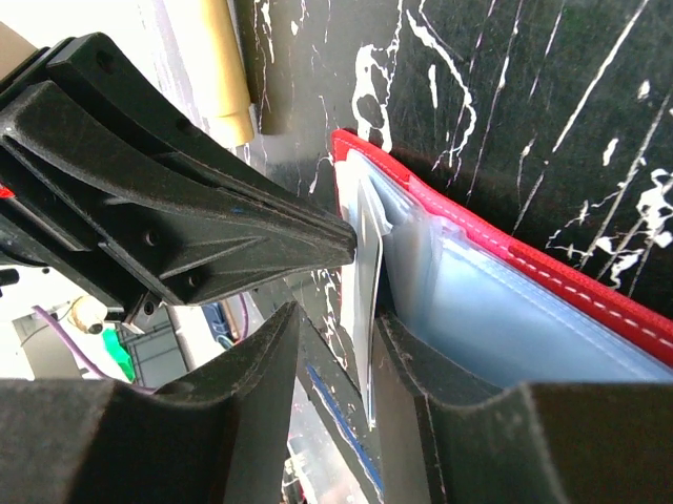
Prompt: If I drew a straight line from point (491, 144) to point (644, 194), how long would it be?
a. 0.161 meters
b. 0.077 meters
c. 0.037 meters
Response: c

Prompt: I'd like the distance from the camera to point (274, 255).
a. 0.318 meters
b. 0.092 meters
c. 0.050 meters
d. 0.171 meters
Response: d

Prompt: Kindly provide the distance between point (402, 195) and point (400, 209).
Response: 0.005 meters

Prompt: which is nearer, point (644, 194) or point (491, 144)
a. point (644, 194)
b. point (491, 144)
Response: a

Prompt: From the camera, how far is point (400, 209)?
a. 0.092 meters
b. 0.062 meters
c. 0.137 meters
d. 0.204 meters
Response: c

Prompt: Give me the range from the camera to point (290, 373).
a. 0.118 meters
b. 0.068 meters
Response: a

